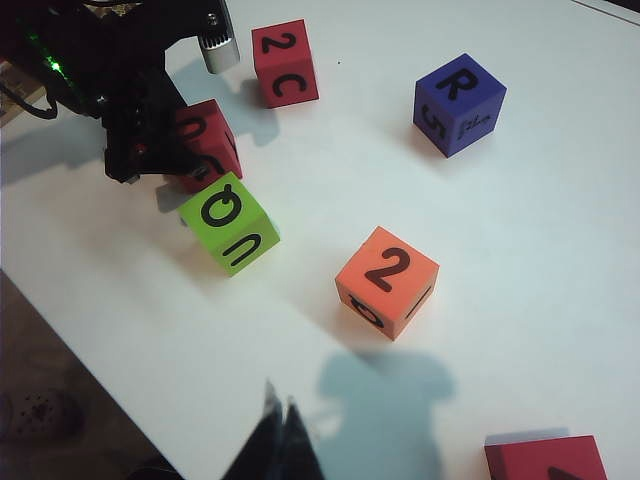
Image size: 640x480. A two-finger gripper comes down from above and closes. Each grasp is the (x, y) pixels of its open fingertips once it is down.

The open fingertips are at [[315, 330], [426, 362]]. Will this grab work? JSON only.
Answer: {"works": false, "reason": "slips"}

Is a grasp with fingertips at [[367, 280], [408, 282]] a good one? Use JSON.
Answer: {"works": false, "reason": "too_narrow"}

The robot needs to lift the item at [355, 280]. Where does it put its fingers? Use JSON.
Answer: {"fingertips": [[347, 259], [429, 318]]}

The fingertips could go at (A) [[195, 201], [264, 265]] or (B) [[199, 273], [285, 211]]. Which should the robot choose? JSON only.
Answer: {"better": "B", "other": "blocked"}

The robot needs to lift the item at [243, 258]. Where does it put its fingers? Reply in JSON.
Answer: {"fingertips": [[195, 271], [286, 209]]}

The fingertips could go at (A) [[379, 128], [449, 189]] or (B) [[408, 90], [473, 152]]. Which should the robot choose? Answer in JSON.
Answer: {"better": "B", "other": "misses"}

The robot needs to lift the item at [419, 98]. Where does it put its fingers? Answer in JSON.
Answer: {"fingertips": [[413, 88], [476, 150]]}

